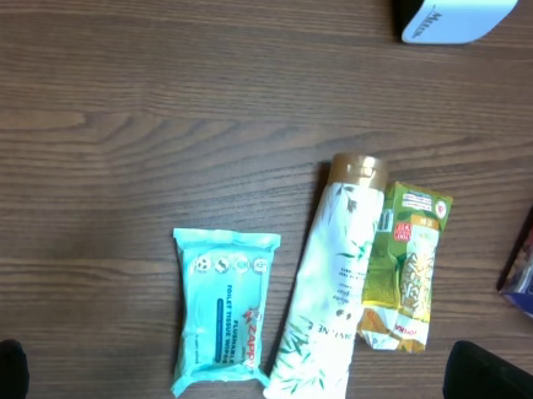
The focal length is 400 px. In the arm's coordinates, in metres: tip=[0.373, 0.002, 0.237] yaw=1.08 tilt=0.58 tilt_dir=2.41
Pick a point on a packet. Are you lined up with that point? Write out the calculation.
Packet: pixel (225, 258)
Where the gripper would land: (184, 293)
Gap right in the picture ≈ 0.031 m
Gap up in the picture ≈ 0.028 m
Picture right, in the arm's axes = (cos(yaw), sin(yaw)) = (cos(1.08), sin(1.08)) = (0.471, 0.882)
Picture up, in the arm's axes = (-sin(yaw), cos(yaw)) = (-0.882, 0.471)
Move = gap right * picture right + gap up * picture up = 0.031 * (0.471, 0.882) + 0.028 * (-0.882, 0.471) = (-0.010, 0.041) m
Target = tip + move = (0.373, 0.002) + (-0.010, 0.041) = (0.363, 0.043) m
Distance to move = sqrt((-0.010)^2 + 0.041^2) = 0.042 m
Lined up (within 0.02 m)? 0.042 >= 0.02, so no
